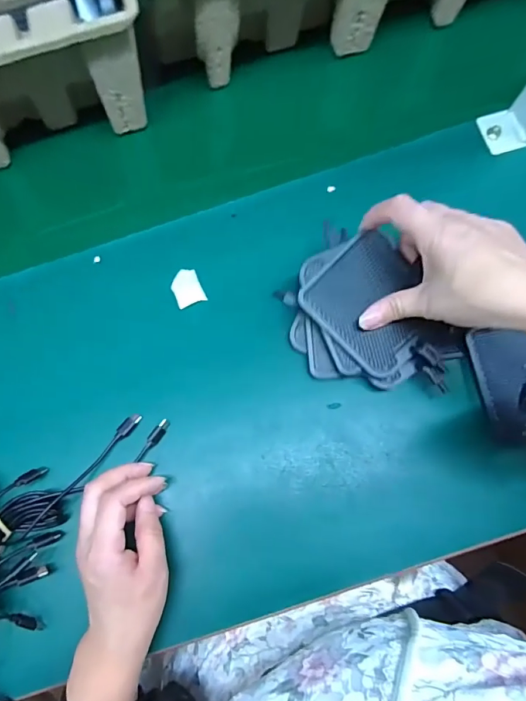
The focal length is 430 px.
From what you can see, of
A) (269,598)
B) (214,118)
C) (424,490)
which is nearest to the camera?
(269,598)

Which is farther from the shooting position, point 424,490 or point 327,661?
point 424,490

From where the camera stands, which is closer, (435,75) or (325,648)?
(325,648)

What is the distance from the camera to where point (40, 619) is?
0.968ft

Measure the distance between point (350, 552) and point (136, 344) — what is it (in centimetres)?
25.3

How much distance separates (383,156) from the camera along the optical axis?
46.2 centimetres

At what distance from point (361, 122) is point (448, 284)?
0.290 m

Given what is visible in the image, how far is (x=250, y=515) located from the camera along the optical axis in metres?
0.341

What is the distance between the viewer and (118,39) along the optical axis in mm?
368

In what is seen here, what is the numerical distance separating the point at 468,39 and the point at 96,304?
0.455m

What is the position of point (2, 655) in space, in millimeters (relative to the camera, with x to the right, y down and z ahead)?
(-205, 241, 283)

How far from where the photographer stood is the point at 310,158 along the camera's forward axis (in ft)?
1.780

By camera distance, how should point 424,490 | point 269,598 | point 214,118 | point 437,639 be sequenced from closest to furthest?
point 437,639 → point 269,598 → point 424,490 → point 214,118

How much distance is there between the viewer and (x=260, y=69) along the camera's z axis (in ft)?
1.630

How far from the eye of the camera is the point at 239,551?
1.090 feet

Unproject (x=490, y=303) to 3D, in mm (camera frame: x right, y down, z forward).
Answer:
(138, -24, 303)

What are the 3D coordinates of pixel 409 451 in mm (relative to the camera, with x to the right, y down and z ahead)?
(116, 87, 364)

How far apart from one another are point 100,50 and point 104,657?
45.4 cm

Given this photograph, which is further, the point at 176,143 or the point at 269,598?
the point at 176,143

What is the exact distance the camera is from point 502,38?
0.527m

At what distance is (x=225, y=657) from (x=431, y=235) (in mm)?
340

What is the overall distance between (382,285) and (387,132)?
0.249 meters

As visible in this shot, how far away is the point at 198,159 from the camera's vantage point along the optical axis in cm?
52.2
